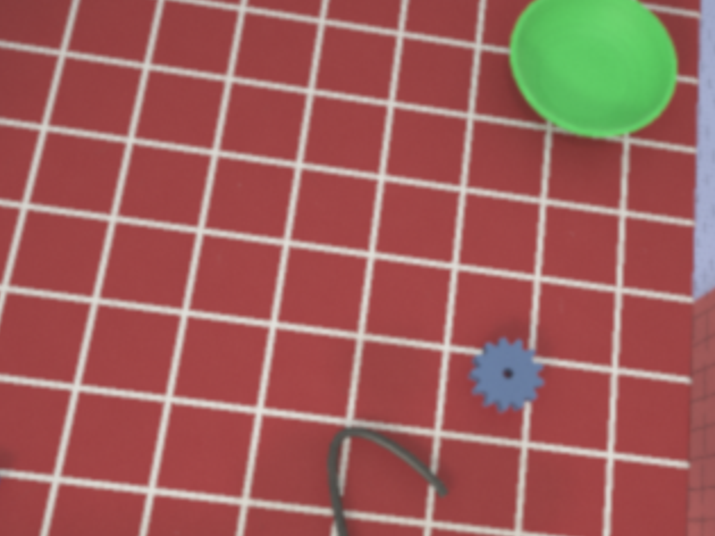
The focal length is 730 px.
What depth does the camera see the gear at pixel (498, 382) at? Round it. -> About 37cm
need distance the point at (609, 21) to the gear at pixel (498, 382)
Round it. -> About 23cm
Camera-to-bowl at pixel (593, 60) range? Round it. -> About 45cm
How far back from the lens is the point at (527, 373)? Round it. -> About 38cm
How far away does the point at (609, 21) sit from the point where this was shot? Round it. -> About 45cm
